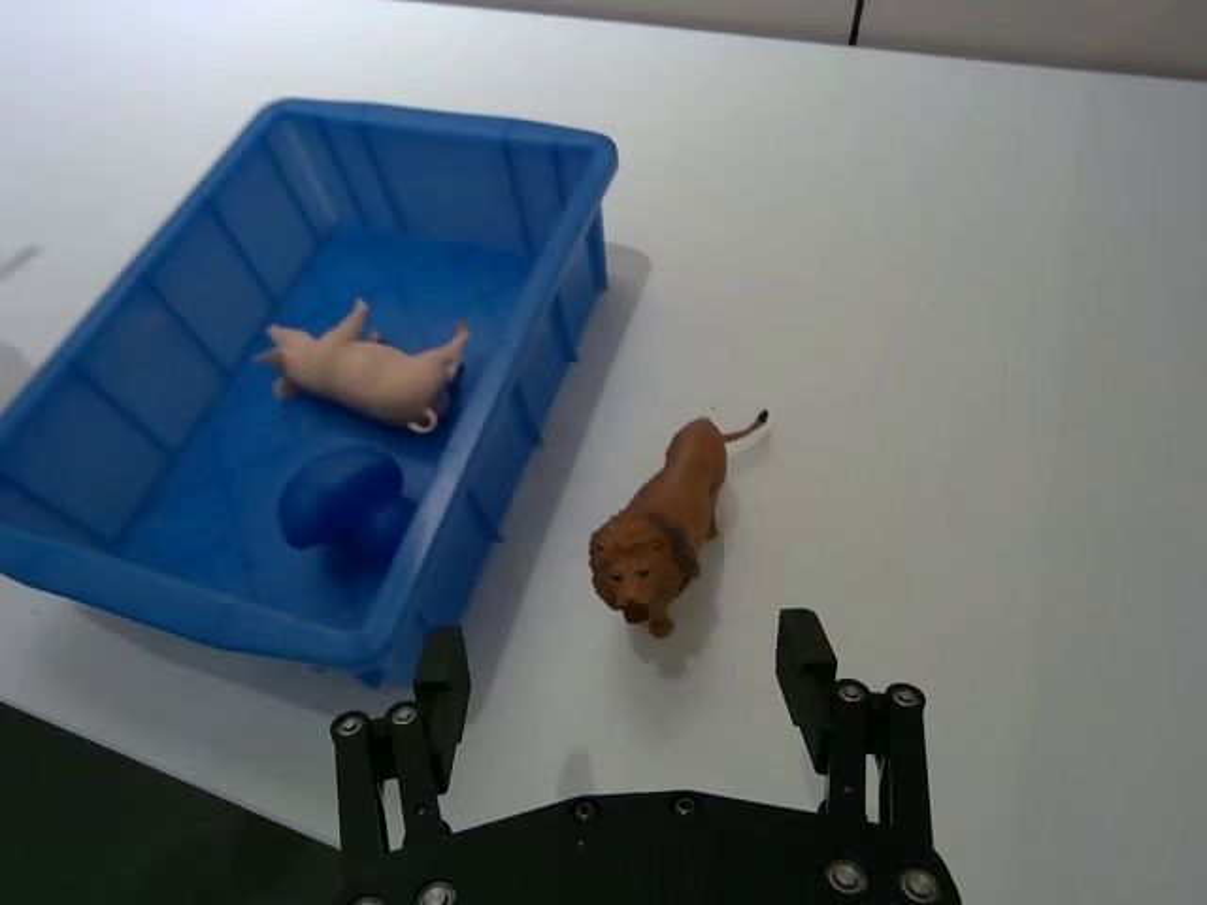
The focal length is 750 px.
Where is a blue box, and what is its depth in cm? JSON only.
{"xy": [536, 151], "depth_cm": 32.7}
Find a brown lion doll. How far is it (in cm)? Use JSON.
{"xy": [662, 521], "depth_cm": 23.2}
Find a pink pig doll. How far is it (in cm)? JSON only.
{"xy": [368, 374], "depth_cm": 30.8}
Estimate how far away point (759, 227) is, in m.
0.381
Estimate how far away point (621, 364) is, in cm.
34.2
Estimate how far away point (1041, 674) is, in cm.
25.6
